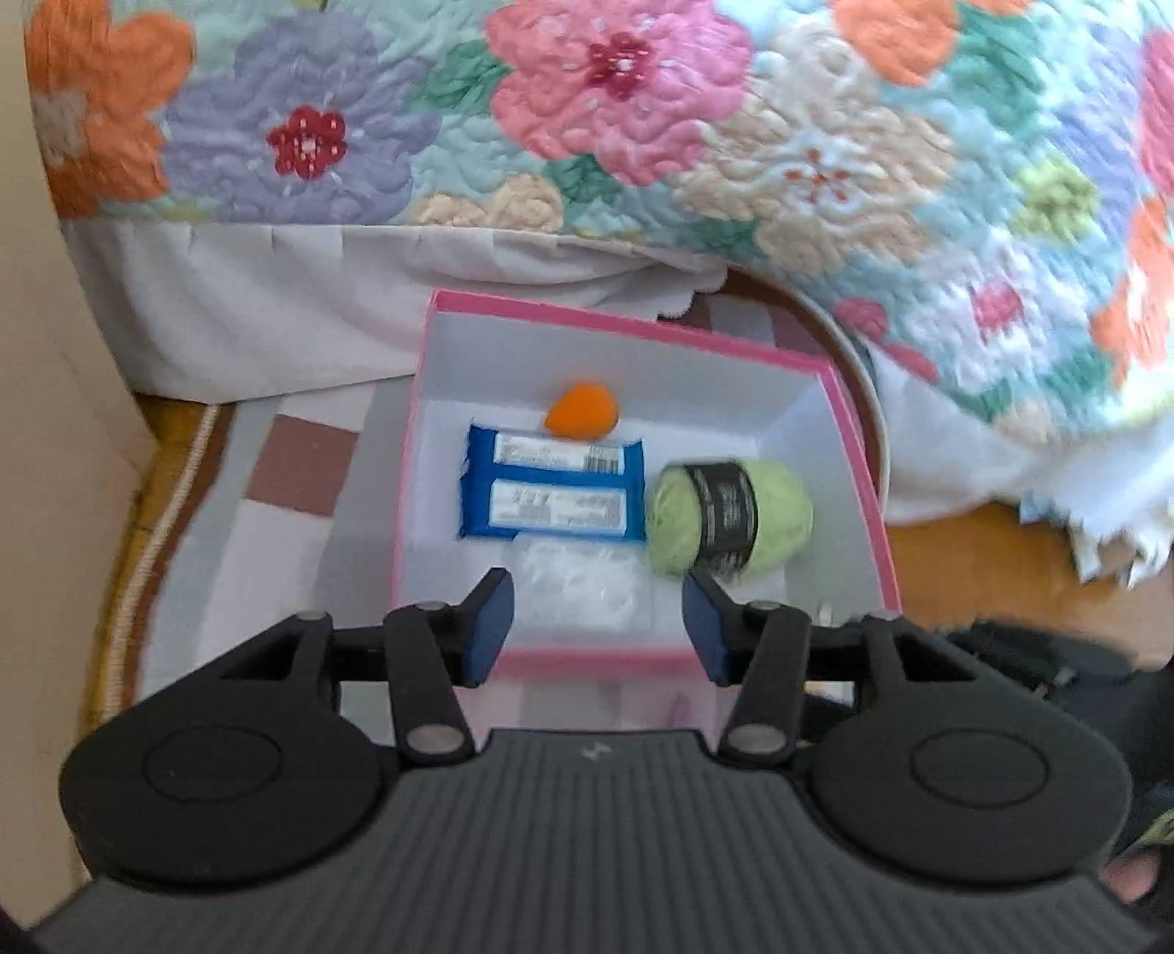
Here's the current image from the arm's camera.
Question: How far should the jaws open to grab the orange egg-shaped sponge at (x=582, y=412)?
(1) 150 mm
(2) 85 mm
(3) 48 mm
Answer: 3

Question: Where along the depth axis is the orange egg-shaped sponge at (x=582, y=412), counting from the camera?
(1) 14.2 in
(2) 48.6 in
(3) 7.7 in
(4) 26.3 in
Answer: 1

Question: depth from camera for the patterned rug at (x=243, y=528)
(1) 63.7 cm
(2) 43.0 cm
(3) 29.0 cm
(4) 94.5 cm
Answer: 3

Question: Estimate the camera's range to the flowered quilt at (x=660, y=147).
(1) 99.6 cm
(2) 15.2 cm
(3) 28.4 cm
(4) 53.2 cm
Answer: 3

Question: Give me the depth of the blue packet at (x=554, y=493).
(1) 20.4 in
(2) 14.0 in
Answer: 2

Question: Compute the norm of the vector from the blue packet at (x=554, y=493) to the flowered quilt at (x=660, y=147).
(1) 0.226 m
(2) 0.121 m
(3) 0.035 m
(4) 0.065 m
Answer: 1

